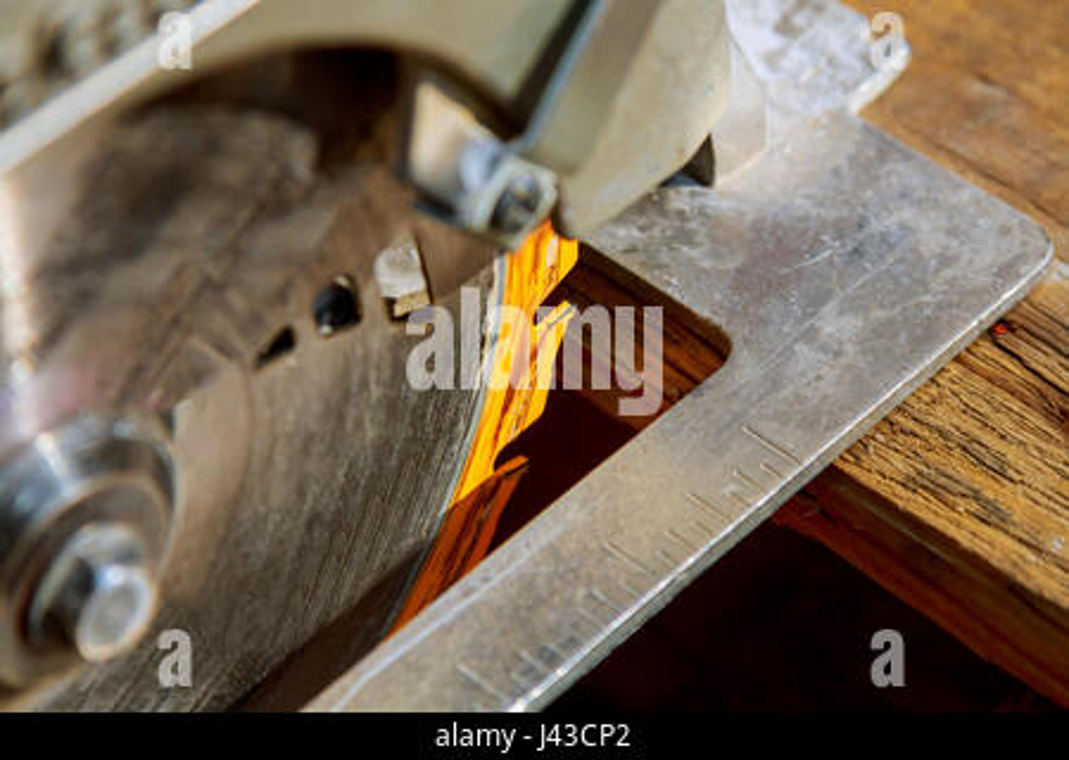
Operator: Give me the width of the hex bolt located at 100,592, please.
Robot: Around 2 cm across.
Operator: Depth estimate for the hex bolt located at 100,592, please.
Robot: It's 31 cm away.
